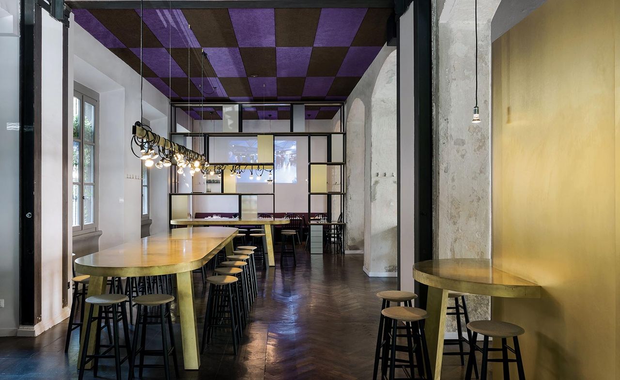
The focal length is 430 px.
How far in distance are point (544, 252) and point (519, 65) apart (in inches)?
43.1

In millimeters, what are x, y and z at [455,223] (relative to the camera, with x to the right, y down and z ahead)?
(1250, 288, 3744)

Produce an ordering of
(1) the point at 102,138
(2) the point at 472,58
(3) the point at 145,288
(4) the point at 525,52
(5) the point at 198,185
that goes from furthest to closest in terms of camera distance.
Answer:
(5) the point at 198,185 → (1) the point at 102,138 → (3) the point at 145,288 → (2) the point at 472,58 → (4) the point at 525,52

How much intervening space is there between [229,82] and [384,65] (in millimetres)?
3176

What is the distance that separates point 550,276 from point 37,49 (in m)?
4.55

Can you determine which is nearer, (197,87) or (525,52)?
(525,52)

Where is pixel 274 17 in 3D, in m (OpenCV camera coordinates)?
(-0.41, -2.04, 5.12)

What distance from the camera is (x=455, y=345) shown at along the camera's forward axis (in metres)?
3.76

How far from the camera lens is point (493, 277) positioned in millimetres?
2457

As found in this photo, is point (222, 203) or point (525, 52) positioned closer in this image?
point (525, 52)

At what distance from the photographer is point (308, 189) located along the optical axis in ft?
31.3

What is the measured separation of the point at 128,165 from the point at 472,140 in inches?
208

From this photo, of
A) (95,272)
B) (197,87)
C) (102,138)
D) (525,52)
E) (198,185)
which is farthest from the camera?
(198,185)

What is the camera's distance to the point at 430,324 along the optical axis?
2.99 metres

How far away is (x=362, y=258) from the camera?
880cm

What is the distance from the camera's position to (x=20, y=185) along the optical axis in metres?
4.03

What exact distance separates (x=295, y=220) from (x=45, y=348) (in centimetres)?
762

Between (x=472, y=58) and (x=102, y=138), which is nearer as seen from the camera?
(x=472, y=58)

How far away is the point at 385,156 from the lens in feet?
23.3

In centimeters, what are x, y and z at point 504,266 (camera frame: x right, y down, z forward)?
(123, 49, 275)

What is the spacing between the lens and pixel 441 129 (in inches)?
150

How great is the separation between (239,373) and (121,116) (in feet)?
16.5

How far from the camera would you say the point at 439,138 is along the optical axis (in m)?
3.82
